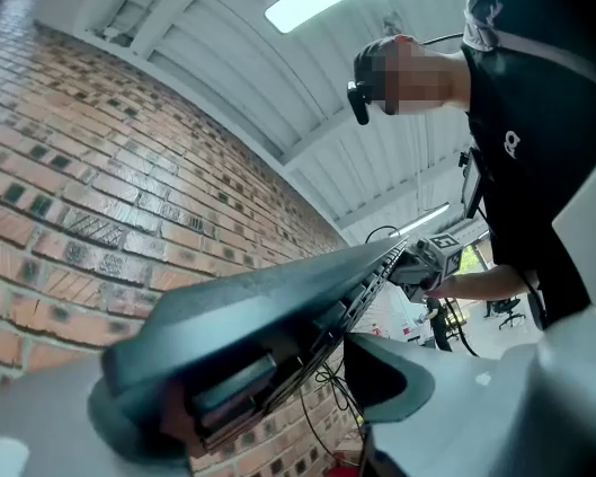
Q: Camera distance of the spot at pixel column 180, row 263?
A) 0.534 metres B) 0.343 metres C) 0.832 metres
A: B
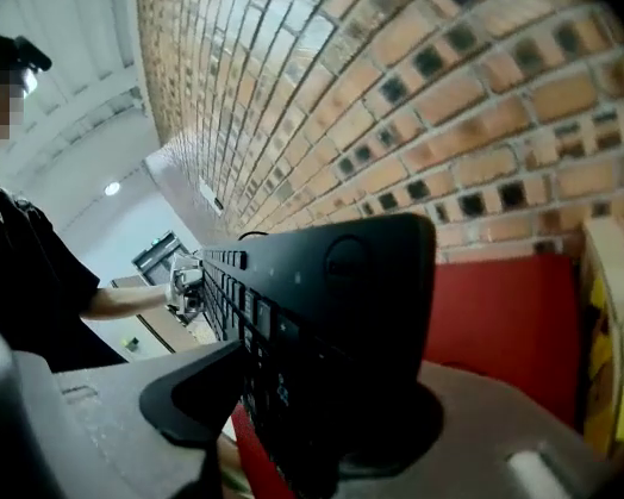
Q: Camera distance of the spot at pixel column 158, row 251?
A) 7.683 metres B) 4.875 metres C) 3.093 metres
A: B
